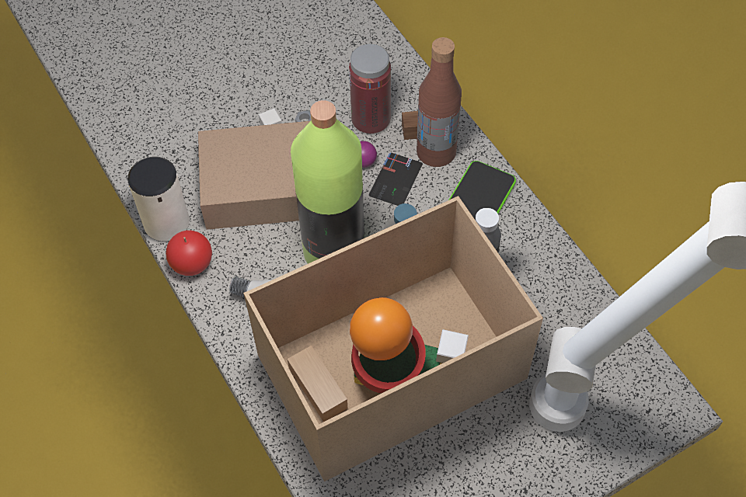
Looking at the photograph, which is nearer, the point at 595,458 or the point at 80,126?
the point at 595,458

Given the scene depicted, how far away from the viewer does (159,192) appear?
144.6cm

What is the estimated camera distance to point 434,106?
149.3 centimetres

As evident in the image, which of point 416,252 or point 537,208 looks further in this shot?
point 537,208

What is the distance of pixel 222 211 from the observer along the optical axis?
1521 millimetres

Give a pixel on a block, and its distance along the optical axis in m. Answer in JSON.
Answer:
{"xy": [317, 384], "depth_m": 1.392}

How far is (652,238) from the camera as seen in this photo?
2396 millimetres

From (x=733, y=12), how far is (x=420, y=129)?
152.5 cm

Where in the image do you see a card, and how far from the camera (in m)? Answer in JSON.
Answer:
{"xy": [395, 179], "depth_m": 1.599}

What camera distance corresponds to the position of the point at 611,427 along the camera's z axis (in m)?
1.391

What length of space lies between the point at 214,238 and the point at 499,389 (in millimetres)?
462

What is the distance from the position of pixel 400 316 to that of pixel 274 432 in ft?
0.793

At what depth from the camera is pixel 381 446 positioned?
4.454 feet

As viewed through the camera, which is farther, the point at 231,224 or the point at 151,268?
the point at 151,268

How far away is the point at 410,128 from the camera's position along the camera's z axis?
1616mm

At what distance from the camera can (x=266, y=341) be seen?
1294 mm

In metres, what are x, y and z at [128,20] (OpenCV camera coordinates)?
(-0.401, -0.374, 1.774)

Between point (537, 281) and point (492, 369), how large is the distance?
0.216 metres

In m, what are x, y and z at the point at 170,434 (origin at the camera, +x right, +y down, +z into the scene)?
(-0.406, 0.373, 2.165)
